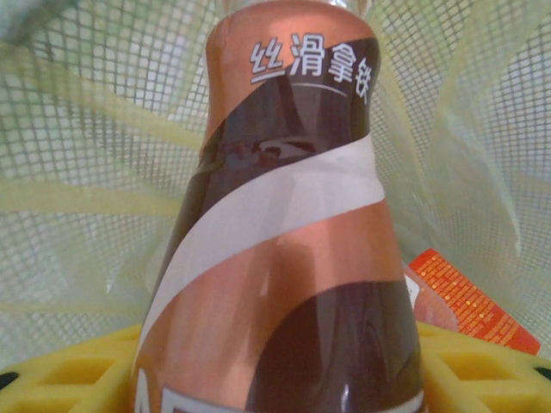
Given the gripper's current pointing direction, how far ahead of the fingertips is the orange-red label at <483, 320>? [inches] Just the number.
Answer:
2.7
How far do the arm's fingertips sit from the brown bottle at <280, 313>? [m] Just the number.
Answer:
0.044
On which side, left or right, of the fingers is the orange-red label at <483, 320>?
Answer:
right
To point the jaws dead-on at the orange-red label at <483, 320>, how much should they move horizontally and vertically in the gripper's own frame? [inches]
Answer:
right 4.6 / down 2.5
